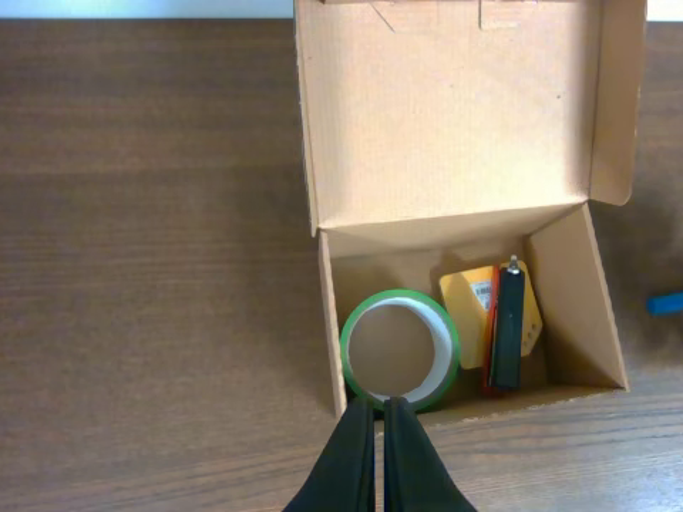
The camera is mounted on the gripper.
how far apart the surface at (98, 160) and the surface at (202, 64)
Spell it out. Thirteen centimetres.
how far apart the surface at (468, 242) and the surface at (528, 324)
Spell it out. Nine centimetres.
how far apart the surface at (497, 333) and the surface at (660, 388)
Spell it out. Nineteen centimetres.
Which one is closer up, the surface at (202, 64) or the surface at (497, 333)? The surface at (497, 333).
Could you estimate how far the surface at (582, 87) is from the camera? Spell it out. Twenty-nine centimetres.
